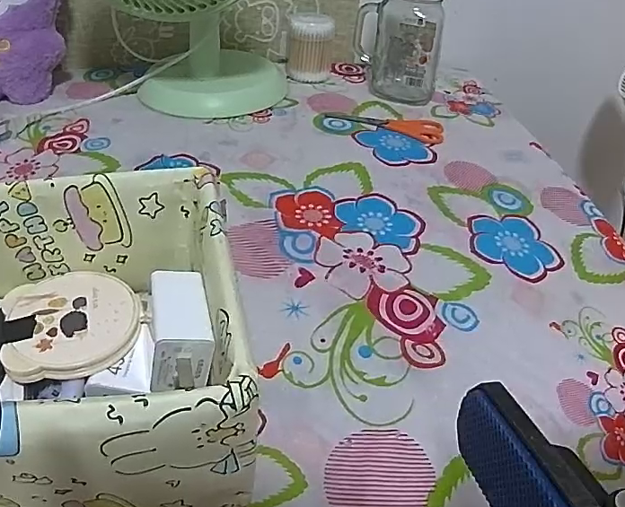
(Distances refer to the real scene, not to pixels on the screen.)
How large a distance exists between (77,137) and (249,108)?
0.601 feet

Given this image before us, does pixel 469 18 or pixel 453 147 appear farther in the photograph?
pixel 469 18

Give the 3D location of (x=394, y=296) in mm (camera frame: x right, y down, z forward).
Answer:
(55, 29, 366)

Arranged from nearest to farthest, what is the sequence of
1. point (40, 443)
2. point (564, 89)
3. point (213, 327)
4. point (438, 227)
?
point (40, 443), point (213, 327), point (438, 227), point (564, 89)

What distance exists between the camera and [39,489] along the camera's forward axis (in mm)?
182

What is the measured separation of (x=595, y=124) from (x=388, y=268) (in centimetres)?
68.8

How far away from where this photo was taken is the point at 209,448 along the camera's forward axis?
19.0 cm

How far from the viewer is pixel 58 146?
49.3 cm

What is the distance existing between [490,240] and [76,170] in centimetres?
36.0

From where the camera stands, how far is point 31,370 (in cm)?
23.7

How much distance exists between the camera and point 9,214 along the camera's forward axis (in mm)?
269

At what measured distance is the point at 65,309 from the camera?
0.269 meters

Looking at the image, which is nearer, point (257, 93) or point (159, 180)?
point (159, 180)

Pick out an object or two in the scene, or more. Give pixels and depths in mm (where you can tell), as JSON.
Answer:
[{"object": "cotton-swab tub", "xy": [311, 47], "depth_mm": 630}, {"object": "round cream compact", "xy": [73, 334], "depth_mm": 256}, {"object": "pale yellow cartoon-print box", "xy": [131, 446], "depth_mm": 175}, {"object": "white charger block", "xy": [182, 329], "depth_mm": 229}, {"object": "green-lidded glass jar", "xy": [409, 31]}, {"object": "purple plush", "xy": [12, 13], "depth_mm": 512}]

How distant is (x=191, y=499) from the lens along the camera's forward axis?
0.702ft

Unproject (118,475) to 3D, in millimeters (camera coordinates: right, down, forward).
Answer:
(-69, 84, 185)

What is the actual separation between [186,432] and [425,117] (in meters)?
0.502

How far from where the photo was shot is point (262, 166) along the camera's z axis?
48.6 cm
